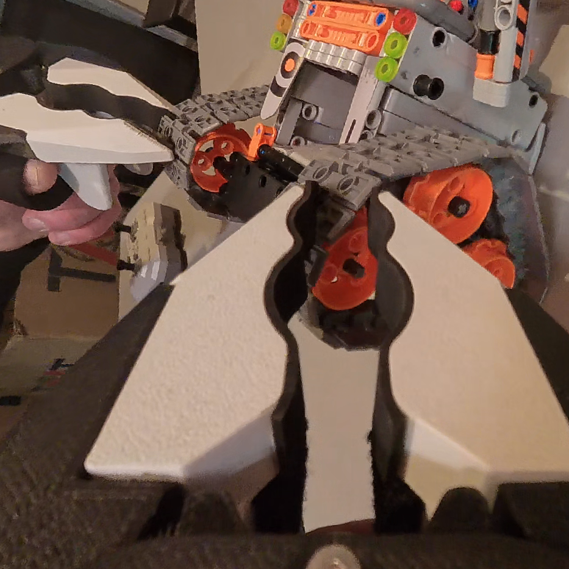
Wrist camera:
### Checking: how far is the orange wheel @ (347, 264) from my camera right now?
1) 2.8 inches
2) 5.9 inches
2) 5.9 inches

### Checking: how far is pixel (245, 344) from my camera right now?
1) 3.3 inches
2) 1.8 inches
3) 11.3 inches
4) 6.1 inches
1) 3.3 inches

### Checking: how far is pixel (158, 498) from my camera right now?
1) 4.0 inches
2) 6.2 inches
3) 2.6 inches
3) 2.6 inches

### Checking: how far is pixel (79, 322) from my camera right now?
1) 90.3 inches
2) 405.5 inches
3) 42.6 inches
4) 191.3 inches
1) 90.3 inches

